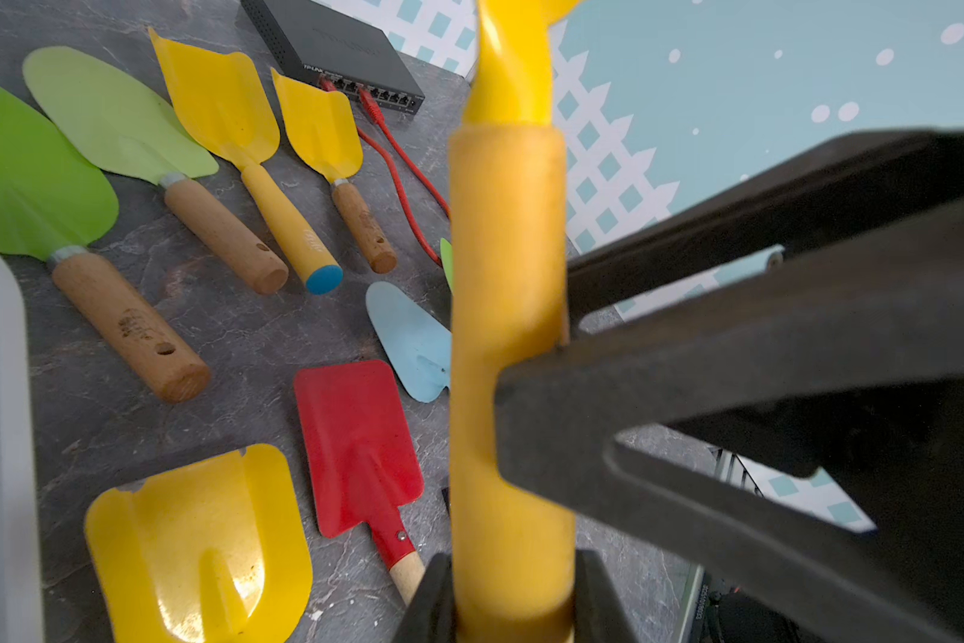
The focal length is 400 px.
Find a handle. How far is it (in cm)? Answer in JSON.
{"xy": [128, 322], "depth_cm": 18.1}
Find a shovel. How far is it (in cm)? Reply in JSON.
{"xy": [197, 543], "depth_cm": 17.1}
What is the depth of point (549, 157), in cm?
6.1
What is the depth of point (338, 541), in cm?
22.2
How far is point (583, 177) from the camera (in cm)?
68.6
